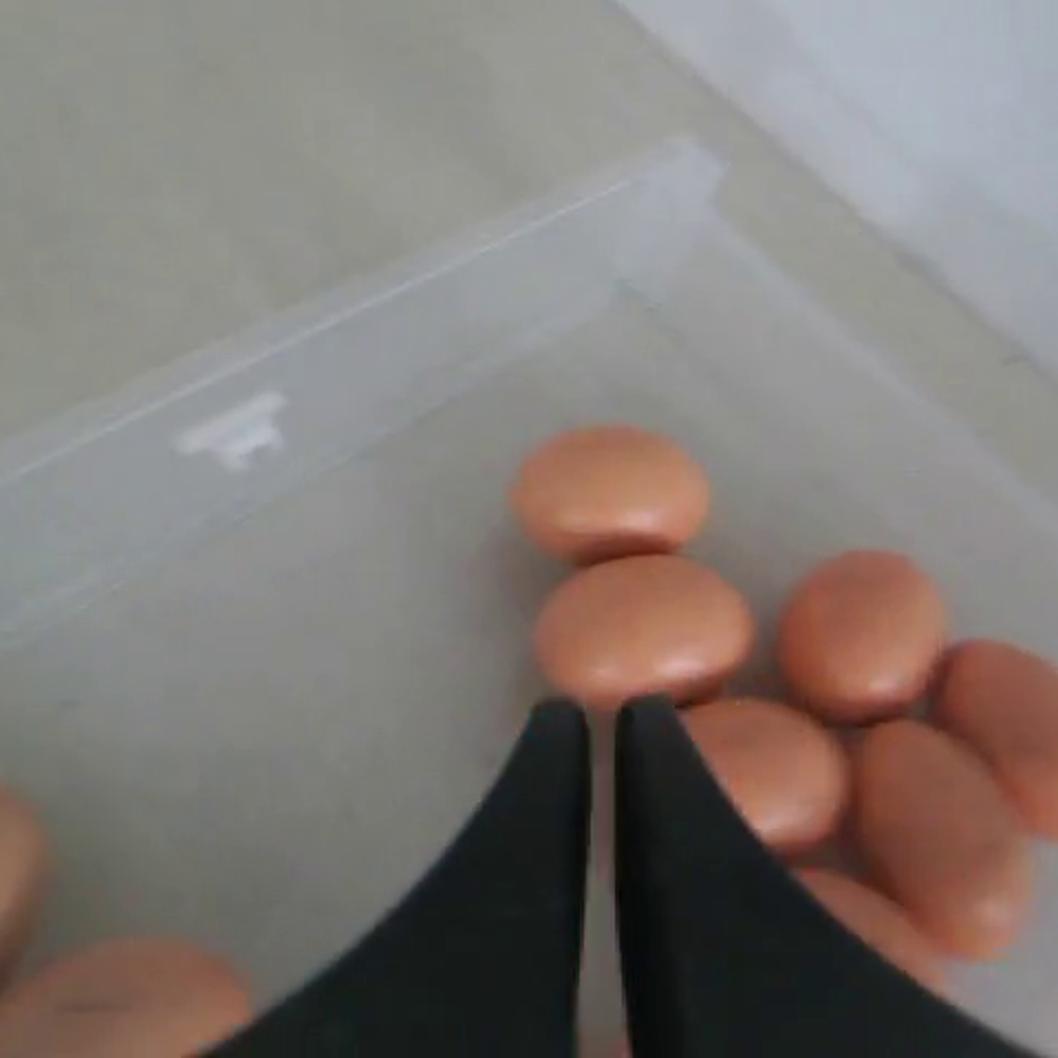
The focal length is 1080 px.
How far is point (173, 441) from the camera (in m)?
0.263
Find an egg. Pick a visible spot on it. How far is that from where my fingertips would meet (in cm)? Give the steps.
Where the fingertips would meet: at (613, 769), depth ≈ 12.0 cm
Egg: at (642, 624), depth ≈ 26.3 cm
Forward = object depth - fingertip depth = 26.3 - 12.0 = 14.3 cm
Right of the fingertips ≈ 0.6 cm
Down from the fingertips ≈ 0.3 cm
Distance = sqrt(forward^2 + right^2 + down^2) = sqrt(14.3^2 + 0.6^2 + 0.3^2) = 14.3 cm
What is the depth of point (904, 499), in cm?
37.6
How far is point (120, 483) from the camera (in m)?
0.261
